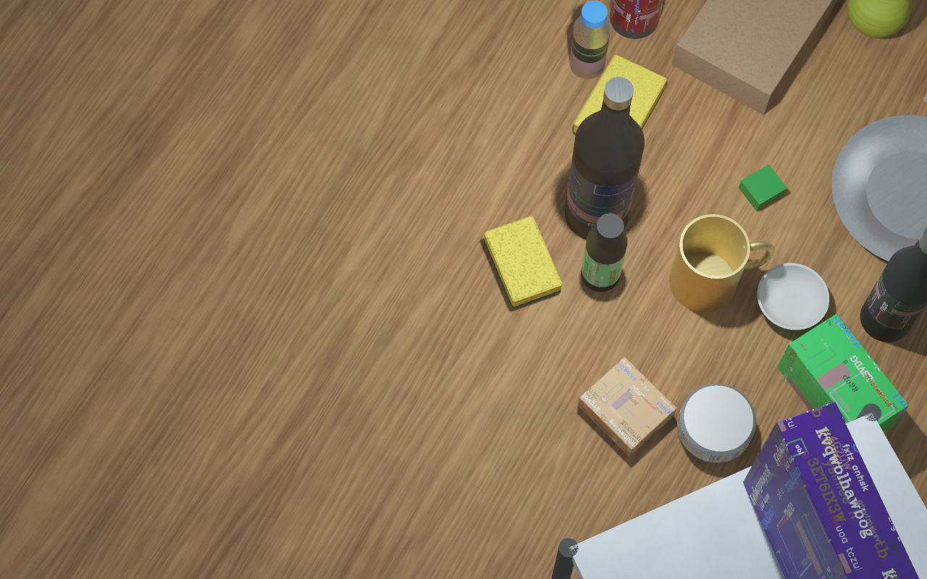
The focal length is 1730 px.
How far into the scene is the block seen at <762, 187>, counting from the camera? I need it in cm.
204
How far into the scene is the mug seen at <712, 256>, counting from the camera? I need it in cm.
203
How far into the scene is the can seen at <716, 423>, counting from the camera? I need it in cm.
192
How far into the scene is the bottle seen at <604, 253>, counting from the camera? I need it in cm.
192
